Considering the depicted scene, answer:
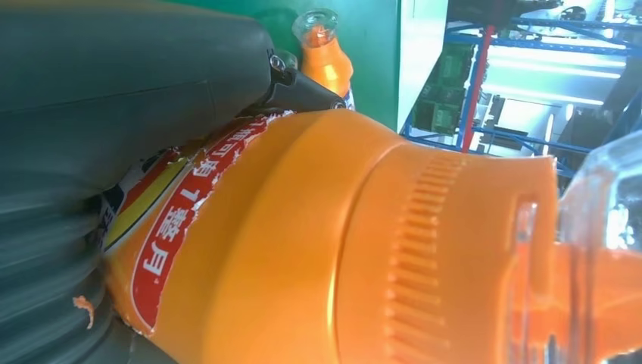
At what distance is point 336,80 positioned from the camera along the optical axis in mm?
445
